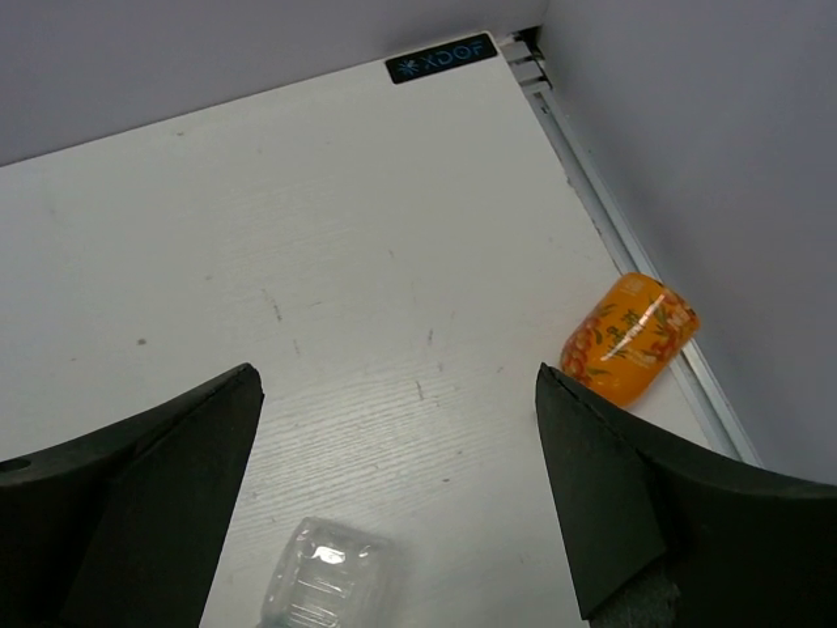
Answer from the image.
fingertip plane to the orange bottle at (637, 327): 13 cm
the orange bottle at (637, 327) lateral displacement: 15 cm right
